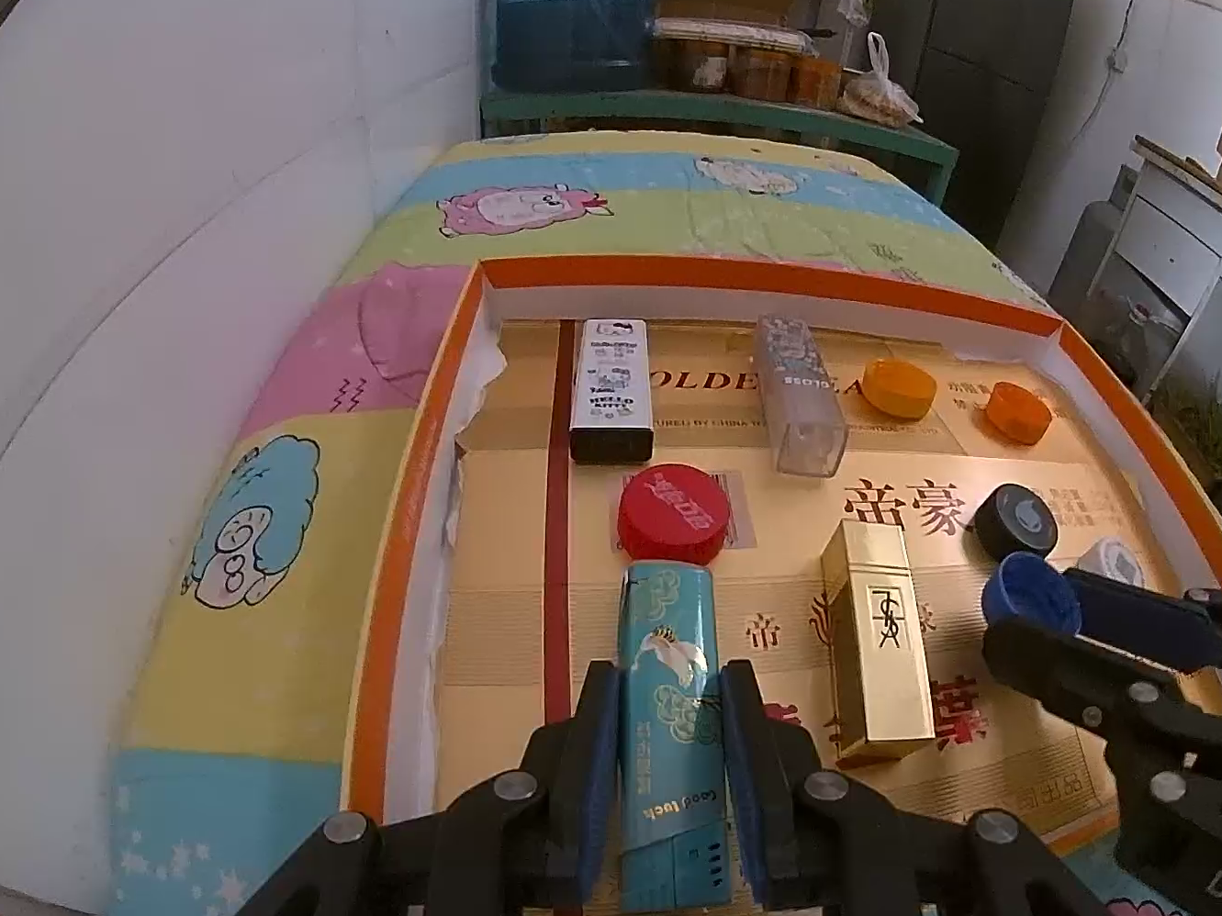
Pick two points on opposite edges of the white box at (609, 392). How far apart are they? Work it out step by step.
Real size ~ 2.4 cm
Edge pixels: (575, 392), (650, 392)
Size in pixels = 650 - 575 = 75 px
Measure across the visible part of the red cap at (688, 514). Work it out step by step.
Real size ~ 3.0 cm
Edge pixels: (617, 509), (732, 518)
Size in pixels = sqrt((732 - 617)**2 + (518 - 509)**2) = 115 px
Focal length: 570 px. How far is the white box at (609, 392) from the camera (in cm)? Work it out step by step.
Depth = focal length * real size / size in pixels = 570 * 2.4 / 75 = 18.2 cm
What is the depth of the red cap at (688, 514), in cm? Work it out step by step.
Depth = focal length * real size / size in pixels = 570 * 3.0 / 115 = 14.9 cm
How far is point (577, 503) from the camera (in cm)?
15.9
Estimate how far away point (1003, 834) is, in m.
0.063
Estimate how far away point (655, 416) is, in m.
0.188
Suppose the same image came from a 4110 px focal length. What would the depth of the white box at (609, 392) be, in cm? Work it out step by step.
Depth = focal length * real size / size in pixels = 4110 * 2.4 / 75 = 131.5 cm
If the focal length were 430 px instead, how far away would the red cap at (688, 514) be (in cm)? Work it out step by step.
Depth = focal length * real size / size in pixels = 430 * 3.0 / 115 = 11.2 cm
